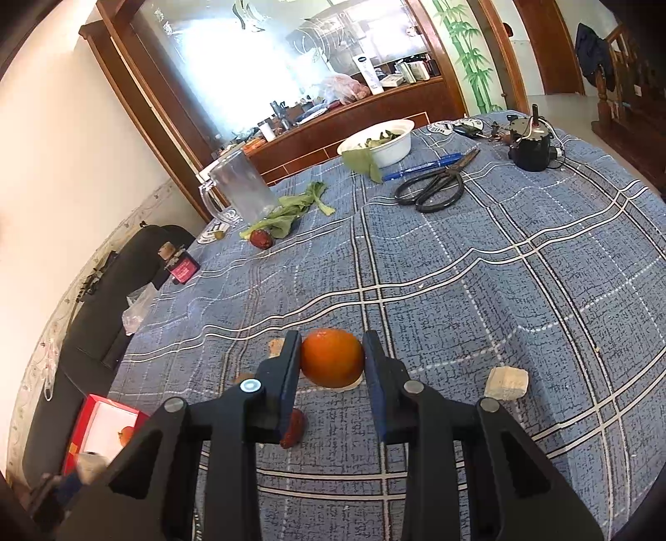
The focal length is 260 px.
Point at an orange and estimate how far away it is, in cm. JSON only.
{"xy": [331, 353], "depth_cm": 10.7}
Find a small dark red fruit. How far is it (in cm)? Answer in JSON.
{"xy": [260, 237], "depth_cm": 39.0}
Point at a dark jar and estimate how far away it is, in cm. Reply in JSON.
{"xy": [181, 264], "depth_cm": 45.7}
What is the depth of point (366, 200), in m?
0.361
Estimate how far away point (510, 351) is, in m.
0.130
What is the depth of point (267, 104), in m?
1.008
